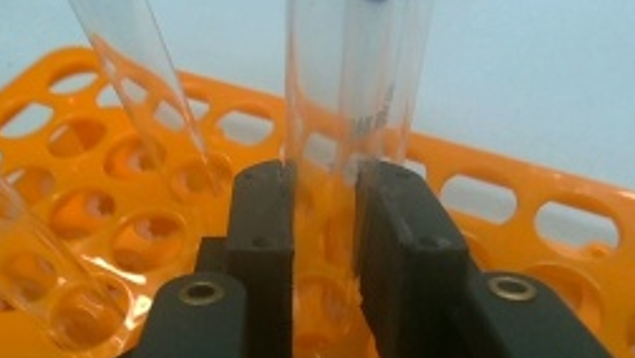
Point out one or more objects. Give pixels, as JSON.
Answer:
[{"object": "uncapped glass test tube", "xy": [348, 64]}]

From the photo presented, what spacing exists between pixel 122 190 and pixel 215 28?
16.4cm

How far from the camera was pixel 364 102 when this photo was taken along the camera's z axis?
63 millimetres

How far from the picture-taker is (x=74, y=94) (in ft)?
0.565

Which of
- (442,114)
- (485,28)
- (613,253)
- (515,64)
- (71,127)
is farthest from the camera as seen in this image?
(485,28)

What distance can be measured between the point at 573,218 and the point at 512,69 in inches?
3.45

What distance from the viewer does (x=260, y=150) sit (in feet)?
0.494

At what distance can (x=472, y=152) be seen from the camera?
145 mm

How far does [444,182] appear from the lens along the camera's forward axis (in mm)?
141

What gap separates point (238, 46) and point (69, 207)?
152 millimetres

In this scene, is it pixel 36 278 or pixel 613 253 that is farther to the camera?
pixel 613 253

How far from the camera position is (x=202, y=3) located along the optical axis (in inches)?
11.95

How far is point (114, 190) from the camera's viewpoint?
142 millimetres

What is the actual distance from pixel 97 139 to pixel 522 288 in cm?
13.2

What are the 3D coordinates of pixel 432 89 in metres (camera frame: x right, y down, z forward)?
(0.048, -0.038, 0.240)

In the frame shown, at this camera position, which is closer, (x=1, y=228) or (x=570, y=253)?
(x=1, y=228)

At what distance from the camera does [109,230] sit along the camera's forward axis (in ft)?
0.435

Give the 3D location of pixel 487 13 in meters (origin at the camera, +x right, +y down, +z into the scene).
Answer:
(0.082, -0.080, 0.278)
